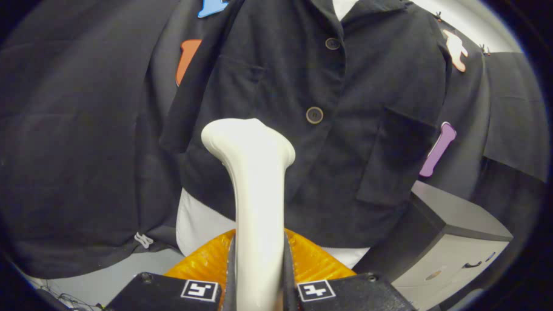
Tell me which of pixel x=162, y=24 and the hanging black buttoned shirt near x=306, y=114 is more distant from the lens.
pixel x=162, y=24
Say how far the hanging black buttoned shirt near x=306, y=114 is from pixel x=310, y=167. [metres]
approximately 0.075 metres
Compare the depth of pixel x=351, y=257 and pixel x=290, y=14. Which is farther?
pixel x=351, y=257
What's the distance between pixel x=162, y=24 and pixel x=296, y=86? [metres]
approximately 0.850 metres
distance camera pixel x=337, y=184
[metres]
approximately 0.253 metres
